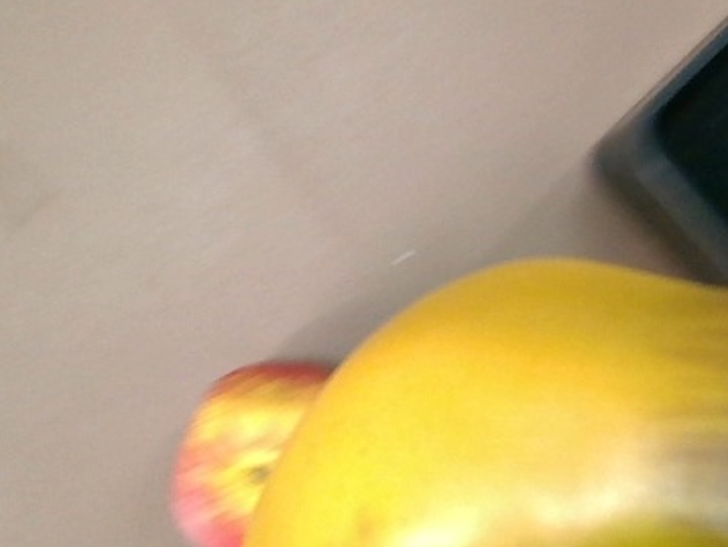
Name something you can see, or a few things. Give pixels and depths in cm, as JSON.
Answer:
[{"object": "banana", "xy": [452, 484], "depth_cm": 9.2}]

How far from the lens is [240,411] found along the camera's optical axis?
0.281 metres

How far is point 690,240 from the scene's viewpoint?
325 millimetres

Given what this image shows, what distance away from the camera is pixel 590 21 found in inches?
12.98

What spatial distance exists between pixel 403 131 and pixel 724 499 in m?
0.264

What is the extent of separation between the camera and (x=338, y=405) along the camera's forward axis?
108 mm

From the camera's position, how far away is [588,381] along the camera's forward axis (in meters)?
0.094

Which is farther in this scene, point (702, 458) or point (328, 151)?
point (328, 151)

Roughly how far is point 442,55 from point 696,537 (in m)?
0.274

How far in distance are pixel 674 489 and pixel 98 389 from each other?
295 millimetres

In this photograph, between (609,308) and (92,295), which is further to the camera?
(92,295)

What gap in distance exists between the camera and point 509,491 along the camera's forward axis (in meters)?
0.090

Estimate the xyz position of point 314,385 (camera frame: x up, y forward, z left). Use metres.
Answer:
(-0.041, 0.293, 0.018)

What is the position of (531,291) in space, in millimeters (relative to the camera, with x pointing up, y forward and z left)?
(-3, 112, -24)

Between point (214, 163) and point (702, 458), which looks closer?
point (702, 458)

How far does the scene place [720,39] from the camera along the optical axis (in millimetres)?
328

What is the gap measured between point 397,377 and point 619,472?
0.102 ft

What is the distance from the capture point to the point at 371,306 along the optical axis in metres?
0.339
